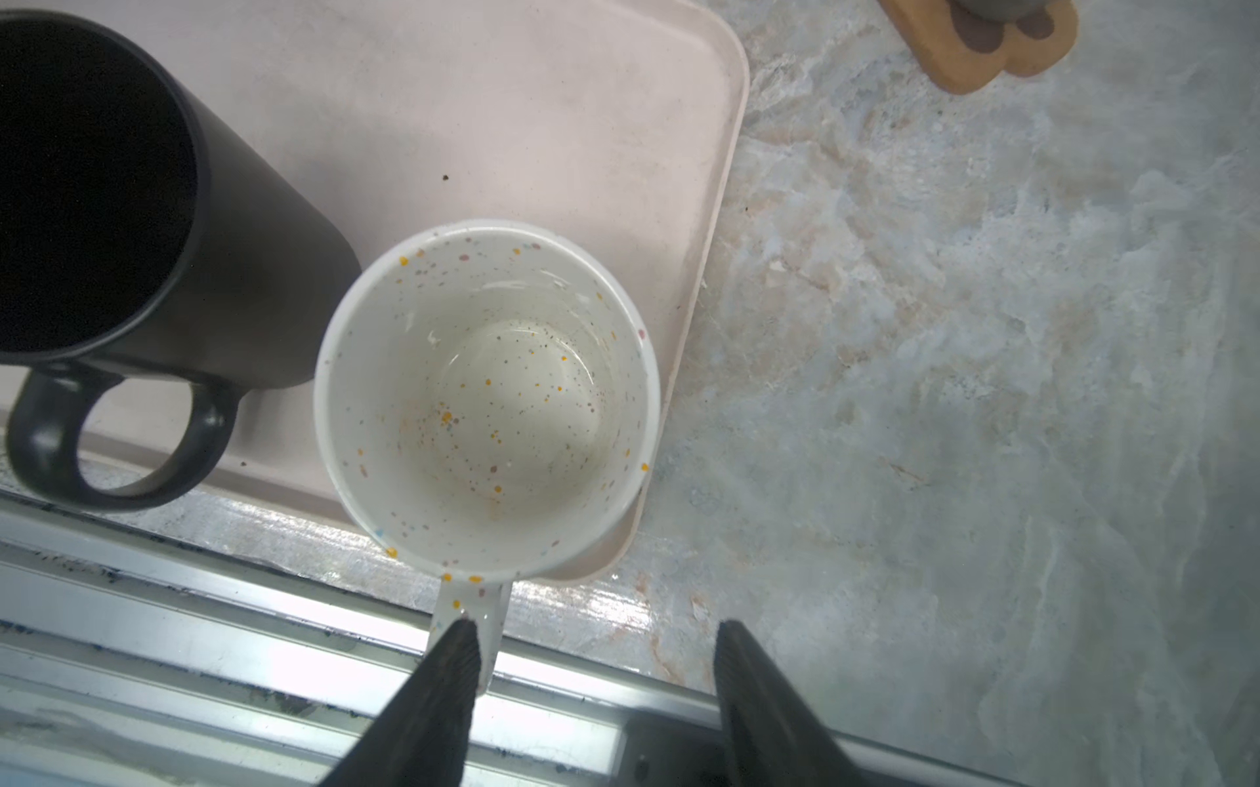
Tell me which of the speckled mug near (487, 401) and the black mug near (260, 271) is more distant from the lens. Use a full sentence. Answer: Of the pair the speckled mug near (487, 401) and the black mug near (260, 271), the one farther out is the speckled mug.
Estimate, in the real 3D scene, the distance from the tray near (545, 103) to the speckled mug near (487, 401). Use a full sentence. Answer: The vector from the tray to the speckled mug near (487, 401) has a length of 5.5 inches.
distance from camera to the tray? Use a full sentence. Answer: The tray lies at roughly 8.6 inches from the camera.
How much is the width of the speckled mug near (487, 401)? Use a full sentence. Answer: The real-world width of the speckled mug near (487, 401) is close to 3.4 inches.
